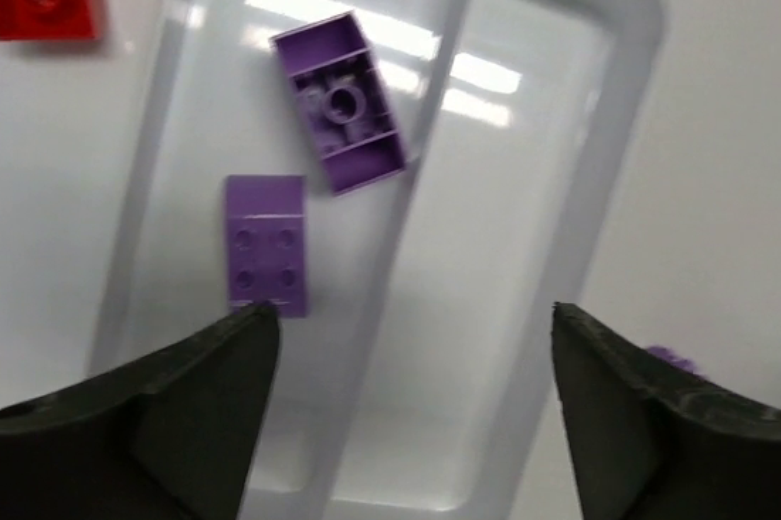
(1) Sanity check: how long is the purple lego near (x=325, y=55) really?
Solution: I'd guess 0.062 m.
(2) How wide is the purple lego near (x=325, y=55), for grasping purposes?
Solution: It measures about 0.031 m.
(3) Report the depth value at the purple lego near (x=325, y=55).
Solution: I'd say 0.202 m.
